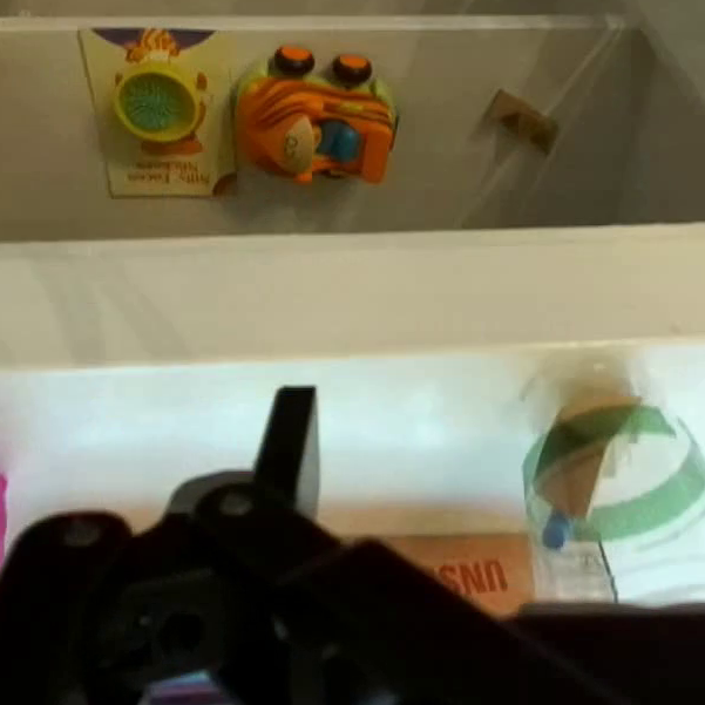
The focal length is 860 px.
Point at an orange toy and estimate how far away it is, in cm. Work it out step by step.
Position in the image: (317, 121)
Edges: (236, 105), (397, 128)
Span in pixels = √((397 - 236)² + (128 - 105)²) = 163 px
Physical span ≈ 12.1 cm
Distance = focal length · physical span / span in pixels = 860 · 12.1 / 163 = 63.8 cm
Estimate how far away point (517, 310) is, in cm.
32.7
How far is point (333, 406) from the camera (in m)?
0.326
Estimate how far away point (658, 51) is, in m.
0.562
